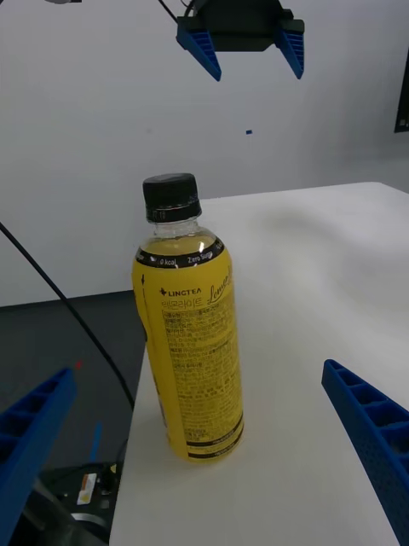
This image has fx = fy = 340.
(1) I need the width of the plastic bottle located at (x=190, y=328). Answer in a sentence.
Solution: A grasp on the plastic bottle located at (x=190, y=328) requires a jaw opening of about 5.8 cm.
(2) What is the depth value of the plastic bottle located at (x=190, y=328)? Answer in a sentence.
Solution: Measured from the camera, the plastic bottle located at (x=190, y=328) is 19.4 cm away.
